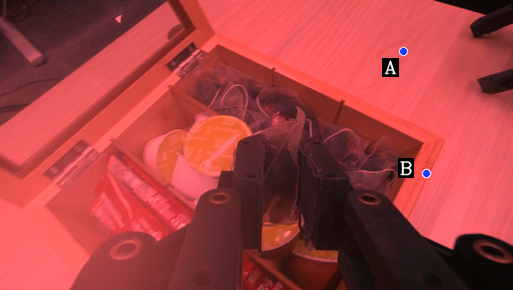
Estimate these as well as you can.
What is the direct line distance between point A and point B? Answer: 8.9 in.
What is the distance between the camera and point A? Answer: 13.5 in.
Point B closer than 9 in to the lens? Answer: Yep.
